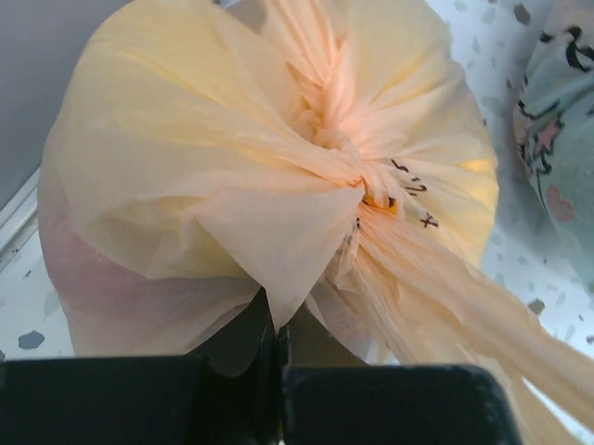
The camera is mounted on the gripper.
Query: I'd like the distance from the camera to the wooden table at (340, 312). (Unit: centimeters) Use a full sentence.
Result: I'd need a view that shows the wooden table, and this one doesn't.
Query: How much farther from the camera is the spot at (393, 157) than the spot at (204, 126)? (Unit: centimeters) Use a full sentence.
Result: The depth gap between the spot at (204, 126) and the farther spot at (393, 157) is 2.3 centimetres.
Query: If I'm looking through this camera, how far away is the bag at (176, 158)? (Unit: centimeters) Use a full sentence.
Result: Measured from the camera, the bag at (176, 158) is 13.3 centimetres away.
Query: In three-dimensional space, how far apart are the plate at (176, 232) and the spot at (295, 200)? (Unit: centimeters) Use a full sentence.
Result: I can't tell, because I don't see any plate.
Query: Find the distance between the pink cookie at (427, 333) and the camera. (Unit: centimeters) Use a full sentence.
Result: I can't see the pink cookie here.
